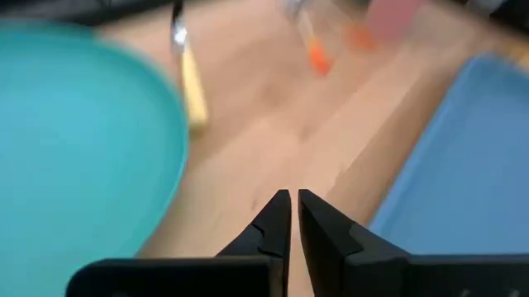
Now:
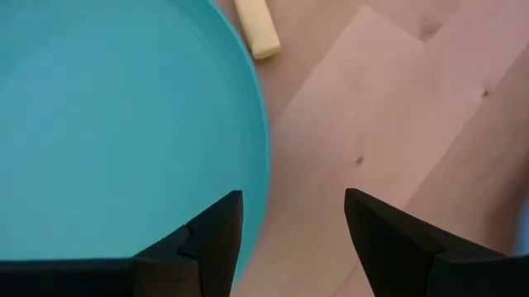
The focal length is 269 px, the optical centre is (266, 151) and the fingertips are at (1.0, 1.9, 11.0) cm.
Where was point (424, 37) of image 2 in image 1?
[303, 135]
